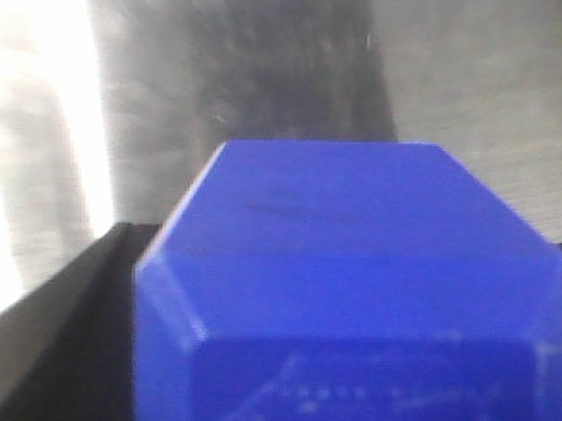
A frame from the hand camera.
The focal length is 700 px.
From the camera's viewpoint, is the spot at (424, 60) closer in than the spot at (269, 290)?
[1] No [2] Yes
-> 1
Which of the spot at (431, 231) and the spot at (500, 147) is at the greater distance from the camera?
[1] the spot at (500, 147) [2] the spot at (431, 231)
-> 1
Relative to the camera, is the spot at (104, 263) nearer than the spot at (470, 315)?
[1] No [2] Yes
-> 1
What is the distance between the camera and the spot at (199, 269)?
[1] 2 cm [2] 4 cm [3] 7 cm
-> 3
How far is the spot at (199, 269) to the spot at (470, 315)?
[1] 16 cm [2] 9 cm [3] 5 cm [4] 3 cm
-> 4
